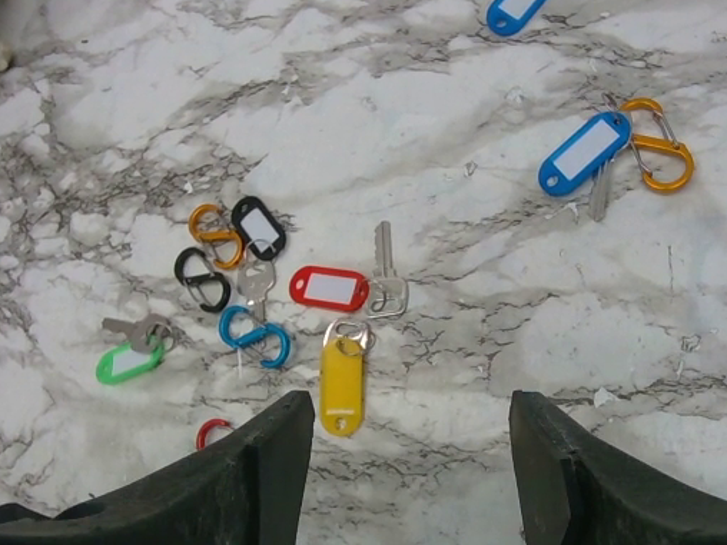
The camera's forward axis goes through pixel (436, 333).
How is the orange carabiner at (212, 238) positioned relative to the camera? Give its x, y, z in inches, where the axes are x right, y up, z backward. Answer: (-5.2, 2.2, -13.0)
